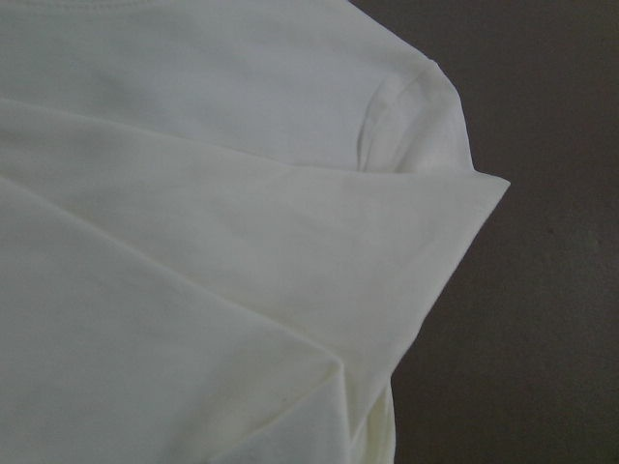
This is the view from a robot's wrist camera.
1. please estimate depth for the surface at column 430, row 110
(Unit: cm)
22.3 cm
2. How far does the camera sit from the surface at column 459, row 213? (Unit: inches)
7.4 in
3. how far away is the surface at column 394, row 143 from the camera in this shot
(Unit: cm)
21.7 cm
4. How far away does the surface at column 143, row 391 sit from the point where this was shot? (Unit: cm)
14.9 cm
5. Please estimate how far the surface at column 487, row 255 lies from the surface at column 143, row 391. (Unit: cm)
16.8 cm
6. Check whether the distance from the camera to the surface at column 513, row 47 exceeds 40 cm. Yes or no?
no
